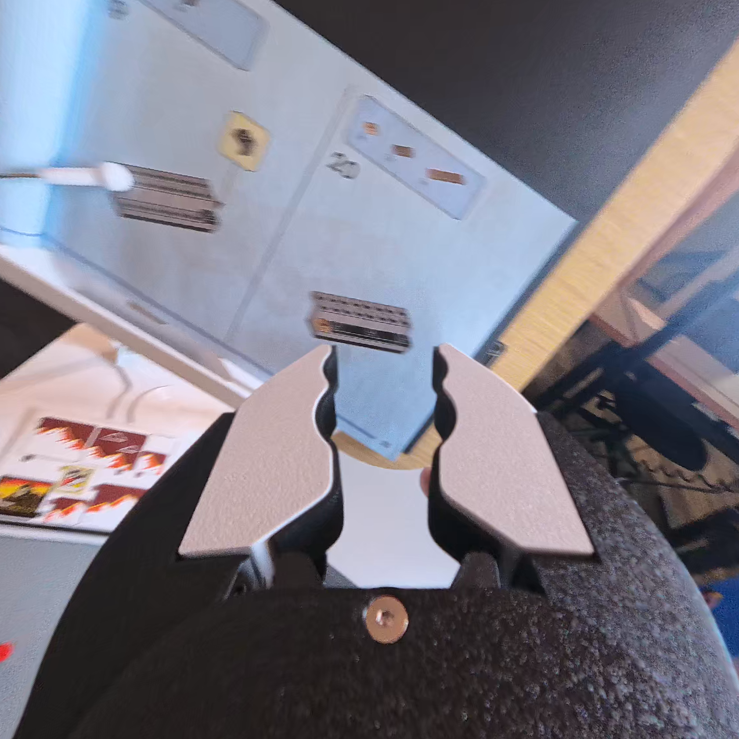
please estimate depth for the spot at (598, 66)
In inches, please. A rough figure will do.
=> Close to 5 in.
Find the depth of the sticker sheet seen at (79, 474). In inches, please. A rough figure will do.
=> It's about 10 in away.
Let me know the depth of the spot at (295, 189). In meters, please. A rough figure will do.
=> It's 0.14 m away.
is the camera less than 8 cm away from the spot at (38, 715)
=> yes
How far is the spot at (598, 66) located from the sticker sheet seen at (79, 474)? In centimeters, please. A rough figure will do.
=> About 35 cm, straight-line.
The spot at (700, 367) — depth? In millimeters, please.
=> Approximately 1395 mm.
